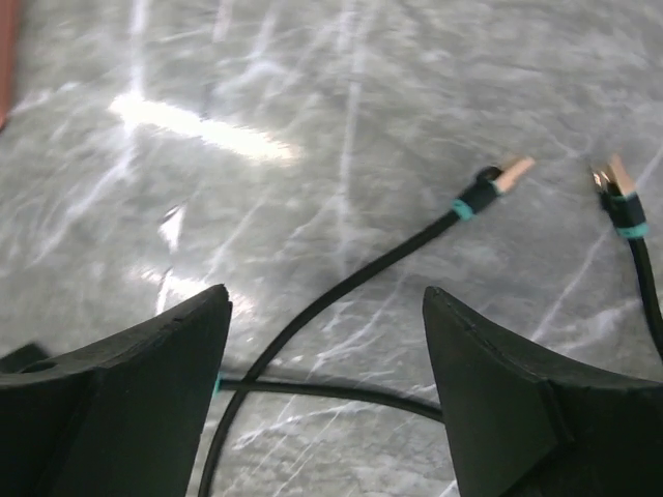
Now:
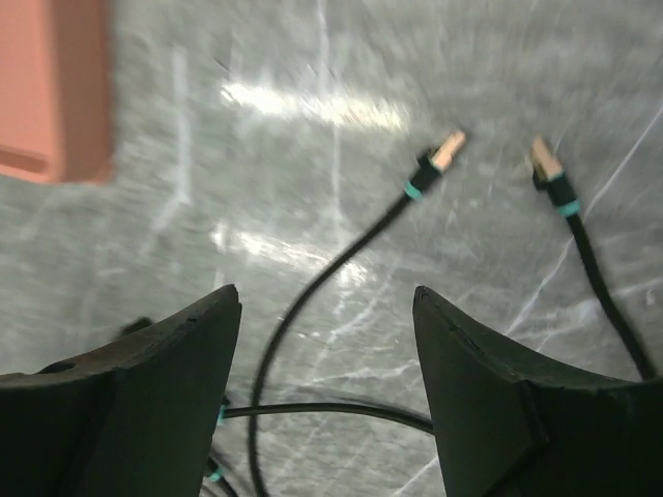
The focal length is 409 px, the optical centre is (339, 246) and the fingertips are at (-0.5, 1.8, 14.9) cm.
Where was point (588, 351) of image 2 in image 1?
[604, 365]
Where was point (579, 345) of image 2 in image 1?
[596, 358]
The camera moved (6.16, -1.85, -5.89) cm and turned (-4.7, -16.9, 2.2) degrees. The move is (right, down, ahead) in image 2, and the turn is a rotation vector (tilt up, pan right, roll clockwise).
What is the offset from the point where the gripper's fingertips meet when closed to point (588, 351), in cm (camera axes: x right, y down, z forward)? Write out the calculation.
Same point in image 1: (604, 365)
Lens distortion: small
Without the rotation = (604, 365) rotated by (4.7, 16.9, -2.2) degrees = (819, 343)
Disparity in x = 819 - 588 = 231 px
Pixels from centre = 819 - 339 = 480 px
Depth = (focal length * move right - pixels from centre * move ahead) / disparity = (409 * 6.16 - 480 * (-5.89)) / 231 = (2519.44 - (-2827.2)) / 231 = 5346.64 / 231 = 23.1 cm
Right of the camera ≈ 14.2 cm
Down from the camera ≈ 6.0 cm
Offset = (right, down, depth) - fingertips = (14.2, 6.0, 23.1) - (-0.5, 1.8, 14.9) = (14.7, 4.2, 8.2) cm
Between the fingers? no
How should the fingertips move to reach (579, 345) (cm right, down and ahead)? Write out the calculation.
Same point in image 1: (596, 358)
Lens distortion: small
Without the rotation = (596, 358) rotated by (4.7, 16.9, -2.2) degrees = (806, 334)
Disparity in x = 806 - 579 = 227 px
Pixels from centre = 806 - 339 = 467 px
Depth = (focal length * move right - pixels from centre * move ahead) / disparity = (409 * 6.16 - 467 * (-5.89)) / 227 = (2519.44 - (-2750.63)) / 227 = 5270.07 / 227 = 23.2 cm
Right of the camera ≈ 13.8 cm
Down from the camera ≈ 5.7 cm
Offset = (right, down, depth) - fingertips = (13.8, 5.7, 23.2) - (-0.5, 1.8, 14.9) = (14.3, 3.9, 8.3) cm
Between the fingers? no
